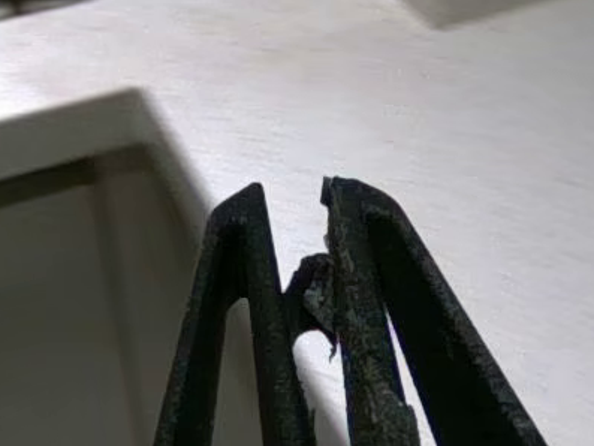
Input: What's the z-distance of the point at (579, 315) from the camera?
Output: 42.3 centimetres
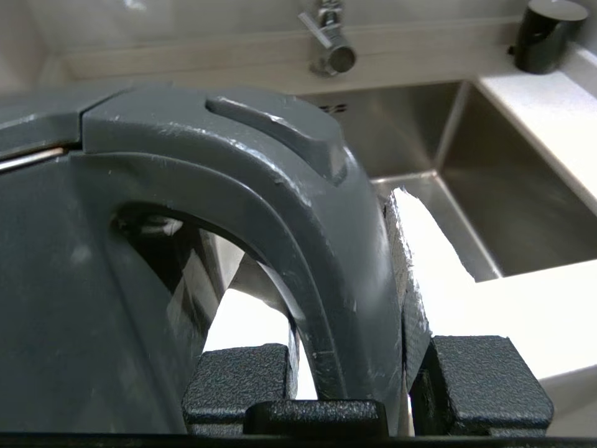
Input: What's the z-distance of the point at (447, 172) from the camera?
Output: 80.6 centimetres
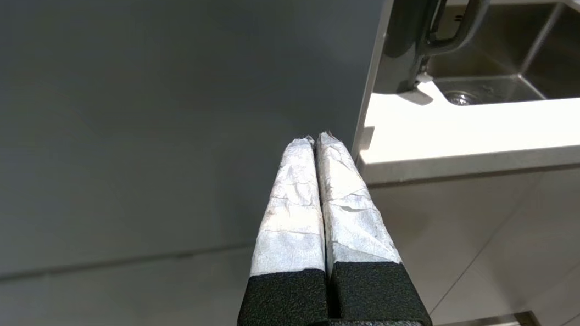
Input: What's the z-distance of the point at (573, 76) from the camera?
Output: 88.6 centimetres
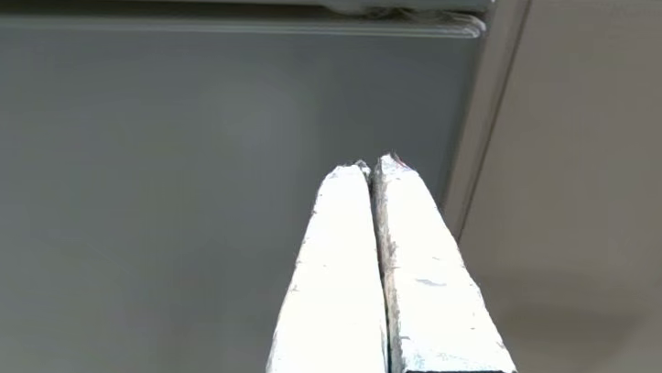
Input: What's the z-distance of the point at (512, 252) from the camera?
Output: 53.5 centimetres
